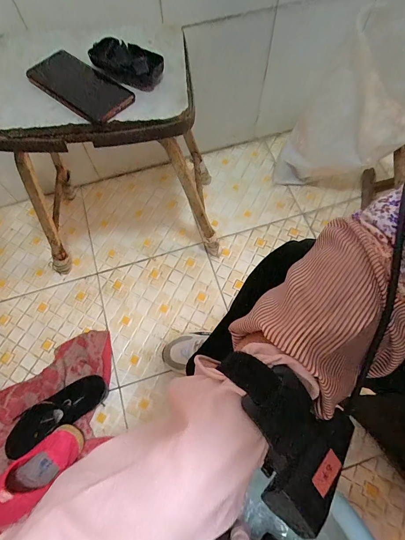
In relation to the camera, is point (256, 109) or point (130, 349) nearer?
point (130, 349)

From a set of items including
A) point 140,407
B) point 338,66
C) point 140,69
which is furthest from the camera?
point 140,407

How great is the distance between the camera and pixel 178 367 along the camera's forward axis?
0.68 meters

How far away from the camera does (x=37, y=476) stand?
1.936 ft

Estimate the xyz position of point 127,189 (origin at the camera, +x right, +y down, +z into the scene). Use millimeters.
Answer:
(-212, -227, 864)

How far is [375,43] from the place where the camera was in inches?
20.22

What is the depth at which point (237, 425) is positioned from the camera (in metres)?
0.16

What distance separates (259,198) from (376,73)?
35.9 centimetres

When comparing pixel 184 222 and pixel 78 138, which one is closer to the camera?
pixel 78 138

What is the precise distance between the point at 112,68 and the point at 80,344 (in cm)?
55.8

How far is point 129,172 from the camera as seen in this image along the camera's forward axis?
879mm

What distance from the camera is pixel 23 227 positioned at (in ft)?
2.74

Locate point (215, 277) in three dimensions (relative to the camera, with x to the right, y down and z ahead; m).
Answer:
(0.032, 0.019, 0.779)

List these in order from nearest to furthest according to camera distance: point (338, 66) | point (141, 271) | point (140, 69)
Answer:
point (140, 69) → point (338, 66) → point (141, 271)

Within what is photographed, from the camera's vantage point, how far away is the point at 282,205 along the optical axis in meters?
0.84

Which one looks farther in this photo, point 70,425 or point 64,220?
point 64,220

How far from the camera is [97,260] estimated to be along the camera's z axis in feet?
2.61

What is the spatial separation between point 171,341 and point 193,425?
56.6 cm

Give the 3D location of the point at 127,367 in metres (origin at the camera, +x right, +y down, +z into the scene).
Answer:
(-0.172, 0.224, 0.702)

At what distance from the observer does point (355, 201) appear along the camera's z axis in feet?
2.73

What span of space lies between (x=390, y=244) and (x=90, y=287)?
699 mm

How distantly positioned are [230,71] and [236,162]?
9.23 inches

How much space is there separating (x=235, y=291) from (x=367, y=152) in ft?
1.35
